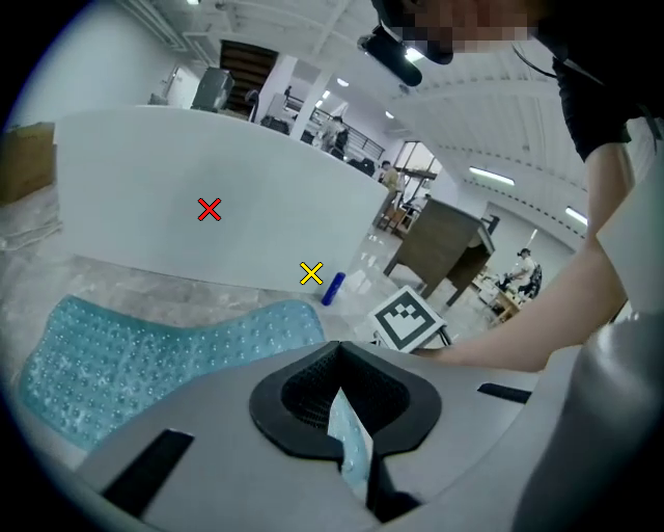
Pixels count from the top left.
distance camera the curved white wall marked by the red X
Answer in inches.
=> approx. 15 in
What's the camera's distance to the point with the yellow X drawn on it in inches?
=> approx. 26 in
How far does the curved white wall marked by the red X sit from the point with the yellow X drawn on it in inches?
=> approx. 18 in
